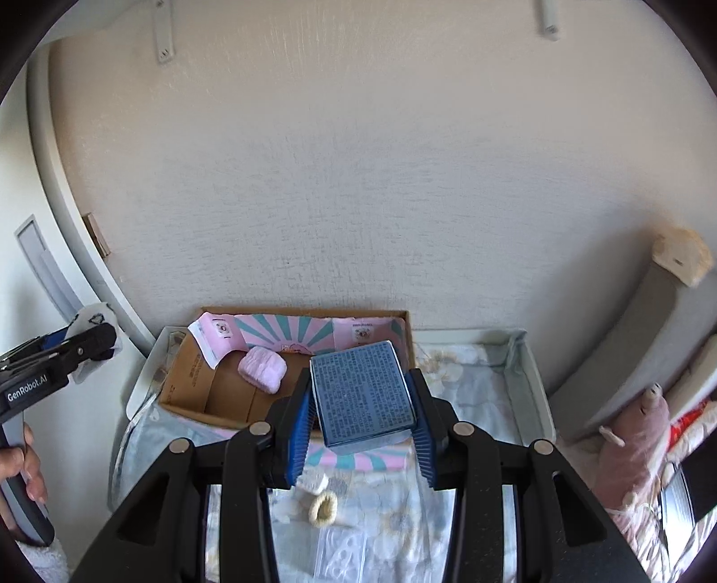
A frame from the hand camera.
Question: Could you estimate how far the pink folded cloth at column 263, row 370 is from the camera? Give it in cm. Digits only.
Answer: 37.1

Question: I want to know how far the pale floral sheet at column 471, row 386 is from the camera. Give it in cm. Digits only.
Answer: 38.0

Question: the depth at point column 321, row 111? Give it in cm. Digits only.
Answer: 21.6

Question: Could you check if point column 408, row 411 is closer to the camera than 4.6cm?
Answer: no

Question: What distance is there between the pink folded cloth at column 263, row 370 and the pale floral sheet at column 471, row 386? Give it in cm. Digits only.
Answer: 30.7

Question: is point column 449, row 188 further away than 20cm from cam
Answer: yes

